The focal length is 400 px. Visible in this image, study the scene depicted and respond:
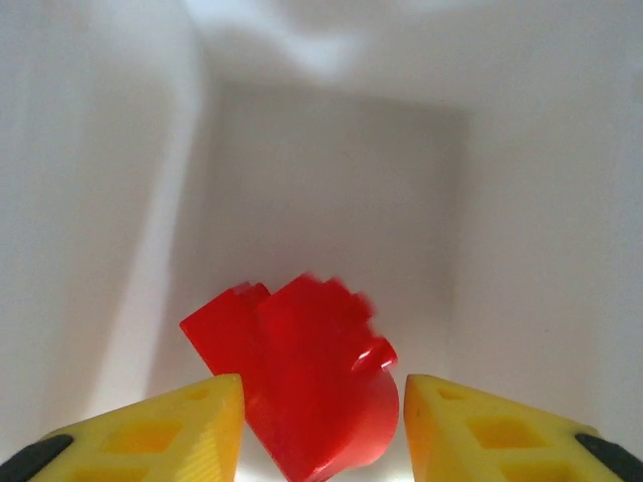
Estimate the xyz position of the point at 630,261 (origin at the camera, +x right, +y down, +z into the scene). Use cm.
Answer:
(5.9, 0.3, 7.4)

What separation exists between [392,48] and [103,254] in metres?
0.097

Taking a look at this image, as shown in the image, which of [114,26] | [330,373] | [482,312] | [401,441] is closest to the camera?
[114,26]

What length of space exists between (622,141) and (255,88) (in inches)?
4.59

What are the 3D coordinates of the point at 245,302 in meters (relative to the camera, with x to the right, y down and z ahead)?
(-0.023, 0.017, 0.120)

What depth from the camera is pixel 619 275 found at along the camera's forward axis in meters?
0.075

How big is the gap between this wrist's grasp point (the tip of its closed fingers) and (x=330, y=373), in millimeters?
10

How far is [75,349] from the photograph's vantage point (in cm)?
8.3

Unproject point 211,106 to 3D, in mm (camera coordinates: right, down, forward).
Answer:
(-41, -51, 146)

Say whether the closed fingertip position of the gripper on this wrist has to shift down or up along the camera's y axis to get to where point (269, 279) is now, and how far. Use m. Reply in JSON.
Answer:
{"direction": "up", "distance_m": 0.022}

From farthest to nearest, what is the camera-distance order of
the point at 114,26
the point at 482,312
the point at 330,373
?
1. the point at 482,312
2. the point at 330,373
3. the point at 114,26

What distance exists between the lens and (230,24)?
0.114 meters

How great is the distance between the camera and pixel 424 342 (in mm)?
148

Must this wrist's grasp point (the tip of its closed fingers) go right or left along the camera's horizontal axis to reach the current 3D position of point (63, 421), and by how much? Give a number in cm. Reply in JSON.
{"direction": "left", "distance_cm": 5.5}

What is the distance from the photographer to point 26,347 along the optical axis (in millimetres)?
72

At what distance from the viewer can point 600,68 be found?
0.263 ft

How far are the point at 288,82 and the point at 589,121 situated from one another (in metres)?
0.099

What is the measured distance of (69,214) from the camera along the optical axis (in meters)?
0.076

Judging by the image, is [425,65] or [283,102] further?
[283,102]

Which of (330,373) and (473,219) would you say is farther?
(473,219)

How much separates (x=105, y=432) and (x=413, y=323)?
4.31 inches

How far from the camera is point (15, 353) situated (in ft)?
0.234

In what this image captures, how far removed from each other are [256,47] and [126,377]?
107mm

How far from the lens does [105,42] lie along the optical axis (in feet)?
0.263

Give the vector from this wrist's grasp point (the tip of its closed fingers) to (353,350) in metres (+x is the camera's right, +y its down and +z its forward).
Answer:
(0.008, -0.007, 0.012)

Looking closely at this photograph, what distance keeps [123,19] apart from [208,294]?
0.093 metres

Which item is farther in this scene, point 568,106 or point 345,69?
point 345,69
